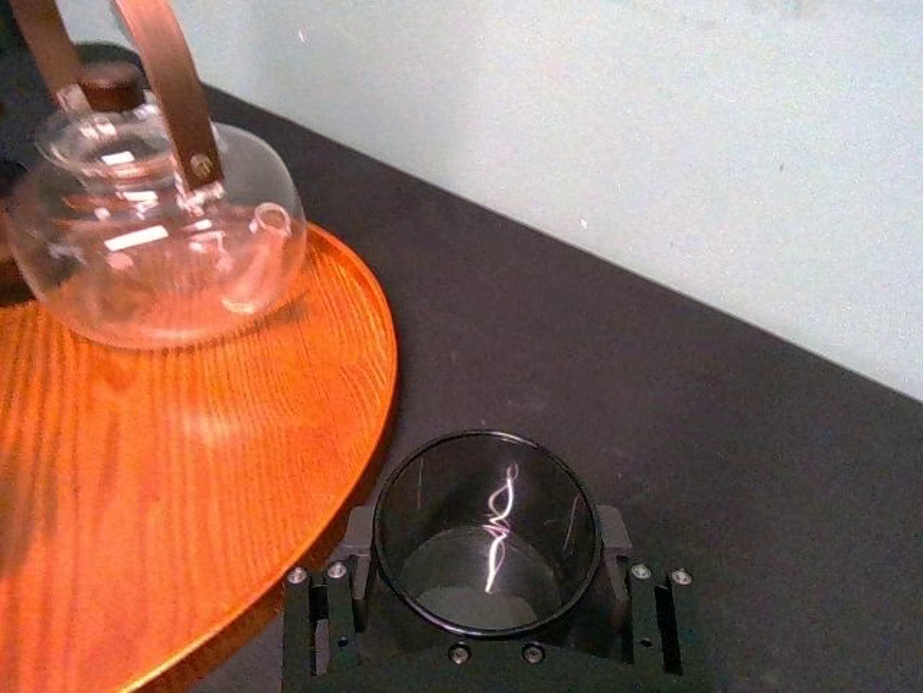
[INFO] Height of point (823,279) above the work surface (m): 0.04
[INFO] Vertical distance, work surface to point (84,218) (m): 0.08
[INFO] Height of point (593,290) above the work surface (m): 0.00
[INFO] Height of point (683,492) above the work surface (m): 0.00
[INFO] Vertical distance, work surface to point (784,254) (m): 0.04
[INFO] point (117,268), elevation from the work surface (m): 0.06
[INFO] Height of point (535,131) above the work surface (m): 0.06
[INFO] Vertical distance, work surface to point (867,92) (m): 0.12
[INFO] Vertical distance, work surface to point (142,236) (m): 0.07
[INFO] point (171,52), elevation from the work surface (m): 0.14
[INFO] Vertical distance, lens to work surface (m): 0.21
